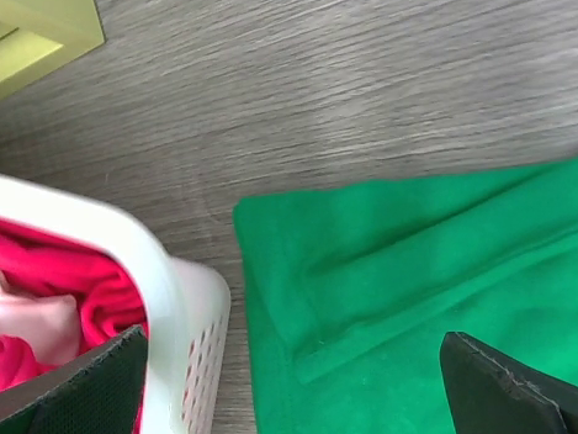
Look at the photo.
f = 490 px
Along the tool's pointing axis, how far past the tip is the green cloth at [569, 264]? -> 4.6 cm
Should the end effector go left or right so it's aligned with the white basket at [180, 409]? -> Left
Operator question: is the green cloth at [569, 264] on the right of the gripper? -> Yes
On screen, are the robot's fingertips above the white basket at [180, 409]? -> Yes
